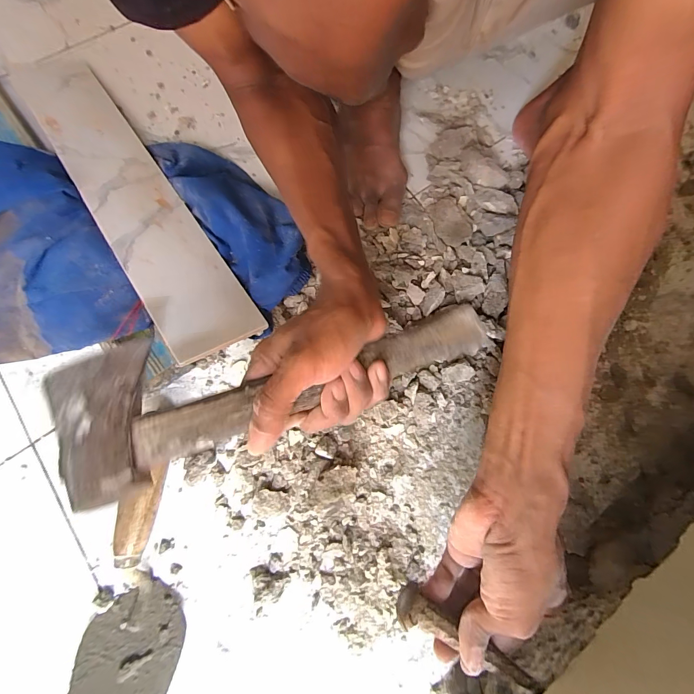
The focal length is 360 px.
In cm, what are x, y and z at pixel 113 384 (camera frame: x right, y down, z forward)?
(-15.4, 2.3, 25.2)

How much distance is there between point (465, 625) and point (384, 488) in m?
0.14

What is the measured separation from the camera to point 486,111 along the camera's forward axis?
47.3 centimetres

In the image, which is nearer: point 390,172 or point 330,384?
point 330,384

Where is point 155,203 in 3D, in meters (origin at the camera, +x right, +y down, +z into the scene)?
(-0.219, -0.167, 0.419)

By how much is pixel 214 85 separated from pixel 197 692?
680mm

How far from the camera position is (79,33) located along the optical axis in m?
0.53

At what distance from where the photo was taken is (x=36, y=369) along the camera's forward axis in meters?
0.41

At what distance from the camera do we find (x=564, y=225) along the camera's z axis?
0.20 m

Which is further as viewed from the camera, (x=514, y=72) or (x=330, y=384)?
(x=514, y=72)

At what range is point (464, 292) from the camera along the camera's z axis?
0.40 meters

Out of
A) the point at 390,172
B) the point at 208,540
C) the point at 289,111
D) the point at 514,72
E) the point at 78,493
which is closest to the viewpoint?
the point at 78,493

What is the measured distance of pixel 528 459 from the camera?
0.22 m

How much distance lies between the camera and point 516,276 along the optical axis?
23.1 cm

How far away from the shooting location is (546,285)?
0.21 meters

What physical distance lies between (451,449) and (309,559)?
17.1 cm

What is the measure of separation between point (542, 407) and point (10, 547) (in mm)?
631

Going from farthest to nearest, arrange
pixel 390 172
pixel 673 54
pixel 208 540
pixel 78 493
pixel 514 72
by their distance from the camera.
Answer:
1. pixel 514 72
2. pixel 390 172
3. pixel 208 540
4. pixel 78 493
5. pixel 673 54

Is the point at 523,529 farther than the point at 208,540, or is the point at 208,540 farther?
the point at 208,540

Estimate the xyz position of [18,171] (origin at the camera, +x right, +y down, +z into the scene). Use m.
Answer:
(-0.331, -0.180, 0.375)

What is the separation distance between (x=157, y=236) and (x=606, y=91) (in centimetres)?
41.3

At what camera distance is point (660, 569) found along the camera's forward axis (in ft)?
0.81

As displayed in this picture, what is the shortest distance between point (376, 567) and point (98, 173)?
51.8cm
